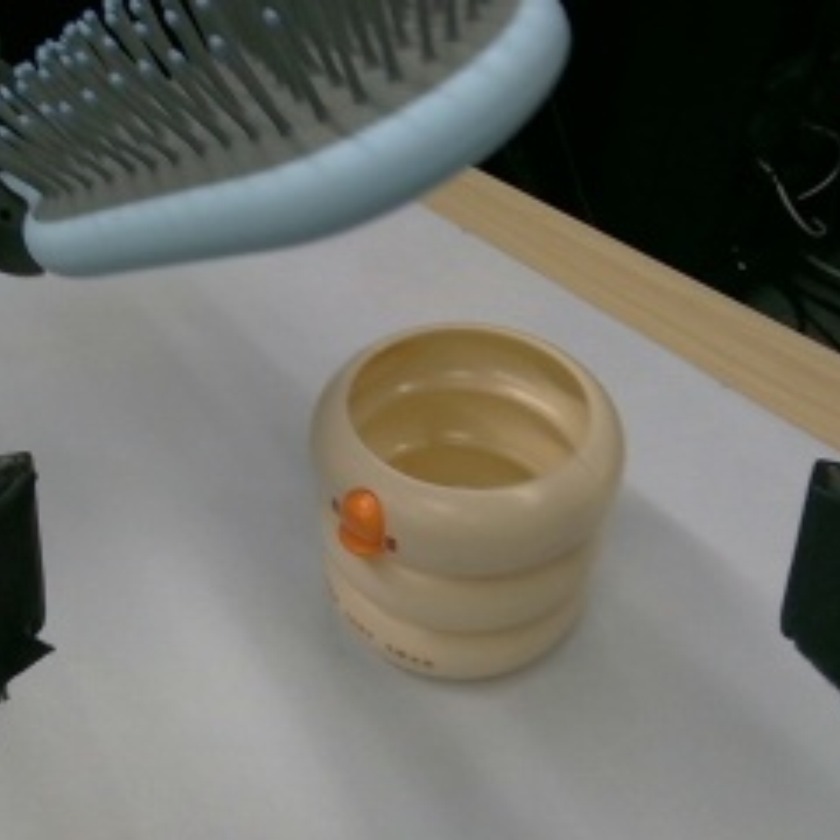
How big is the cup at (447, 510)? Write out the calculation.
Real size ≈ 12.3 cm
Edge pixels: (402, 664), (501, 332)
Size in pixels = √((501 − 402)² + (664 − 332)²) = 346 px
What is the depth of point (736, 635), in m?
0.289
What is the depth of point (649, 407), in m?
0.380
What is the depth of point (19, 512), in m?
0.079
